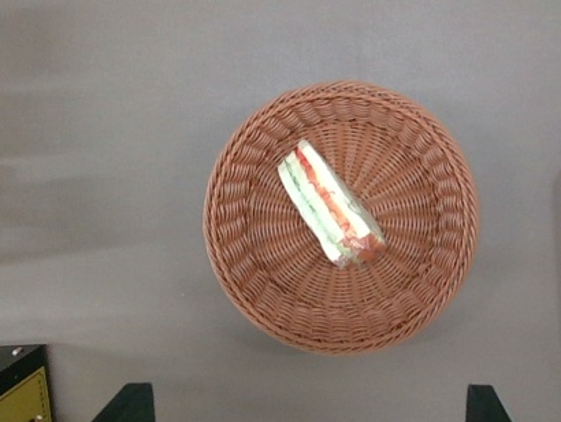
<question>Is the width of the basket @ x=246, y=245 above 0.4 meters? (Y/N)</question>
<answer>N.</answer>
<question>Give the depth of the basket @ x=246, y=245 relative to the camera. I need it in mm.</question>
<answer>607</answer>
